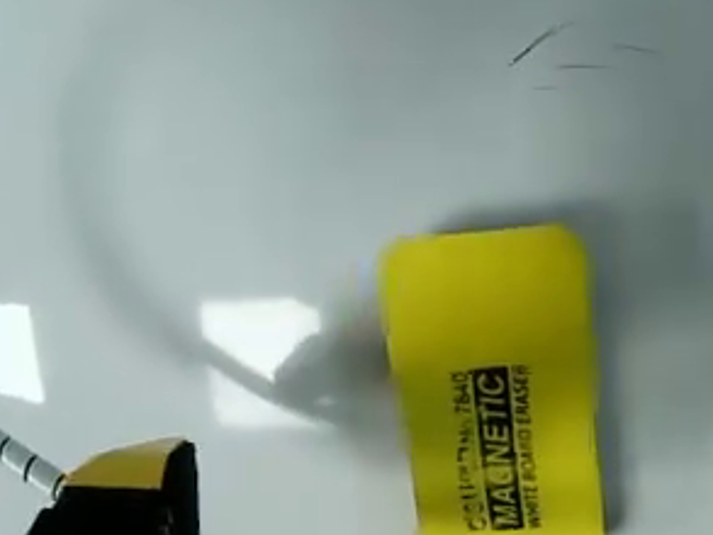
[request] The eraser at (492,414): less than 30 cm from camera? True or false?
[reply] true
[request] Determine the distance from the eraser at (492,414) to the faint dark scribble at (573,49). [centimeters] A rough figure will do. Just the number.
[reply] 11
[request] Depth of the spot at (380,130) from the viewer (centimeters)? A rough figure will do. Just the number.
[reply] 15
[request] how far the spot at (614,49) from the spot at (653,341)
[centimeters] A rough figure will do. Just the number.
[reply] 9
